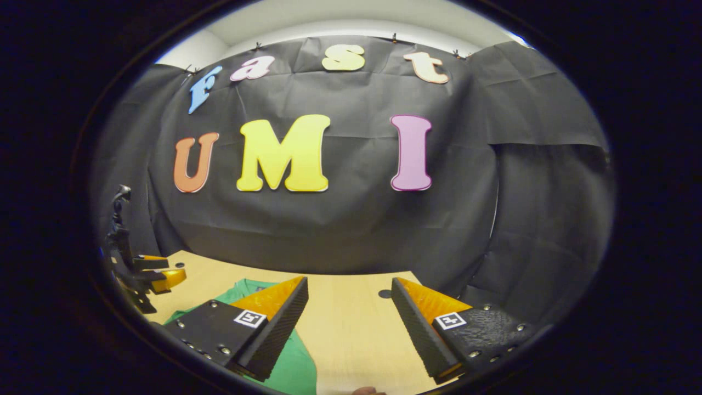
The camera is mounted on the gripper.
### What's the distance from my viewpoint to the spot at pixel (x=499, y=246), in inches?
about 21.5 in

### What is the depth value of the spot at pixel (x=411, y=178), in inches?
about 22.8 in

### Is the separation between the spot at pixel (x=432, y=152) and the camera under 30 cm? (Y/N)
N

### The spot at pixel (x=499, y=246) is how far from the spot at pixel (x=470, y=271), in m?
about 0.198 m

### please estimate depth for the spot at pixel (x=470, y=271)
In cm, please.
about 63.8 cm

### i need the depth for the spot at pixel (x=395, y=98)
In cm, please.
about 58.7 cm

